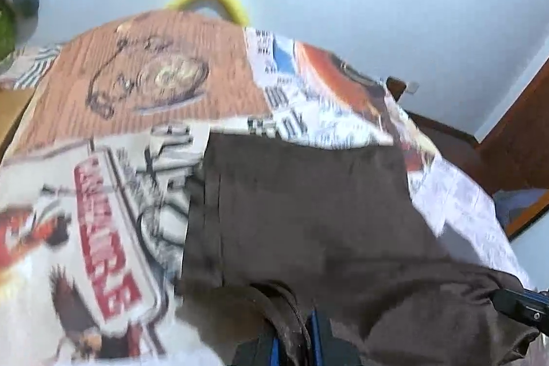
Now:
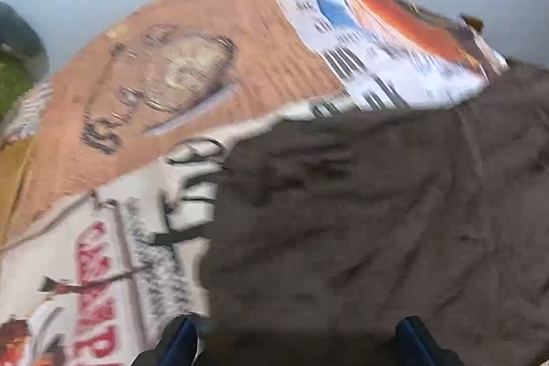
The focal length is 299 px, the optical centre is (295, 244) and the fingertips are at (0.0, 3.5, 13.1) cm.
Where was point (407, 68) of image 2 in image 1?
[314, 108]
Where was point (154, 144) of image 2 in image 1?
[140, 120]
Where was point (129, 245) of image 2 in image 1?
[120, 173]
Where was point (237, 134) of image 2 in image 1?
[198, 126]
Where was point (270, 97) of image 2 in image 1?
[223, 108]
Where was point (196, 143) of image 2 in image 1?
[171, 125]
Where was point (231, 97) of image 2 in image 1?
[198, 103]
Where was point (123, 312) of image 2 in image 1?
[115, 207]
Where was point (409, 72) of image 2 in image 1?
[314, 110]
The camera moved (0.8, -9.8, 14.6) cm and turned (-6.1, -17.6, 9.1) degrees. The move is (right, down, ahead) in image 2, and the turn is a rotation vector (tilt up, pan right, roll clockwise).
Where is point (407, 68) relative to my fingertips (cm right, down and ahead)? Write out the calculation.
Same point in image 1: (314, 108)
Lens distortion: too large to triangulate
Depth by eye ~ 24.3 cm
Right of the camera ~ 11.0 cm
Down from the camera ~ -17.3 cm
Offset = (right, down, depth) - fingertips = (11.0, -17.3, 24.3) - (0.0, 3.5, 13.1) = (11.0, -20.8, 11.2) cm
Between the fingers? no
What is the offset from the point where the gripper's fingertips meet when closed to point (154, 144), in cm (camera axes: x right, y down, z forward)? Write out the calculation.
Same point in image 1: (140, 120)
Lens distortion: too large to triangulate
Depth by eye ~ 28.6 cm
Right of the camera ~ -15.3 cm
Down from the camera ~ -10.8 cm
Offset = (right, down, depth) - fingertips = (-15.3, -10.8, 28.6) - (0.0, 3.5, 13.1) = (-15.3, -14.3, 15.5) cm
Between the fingers? no
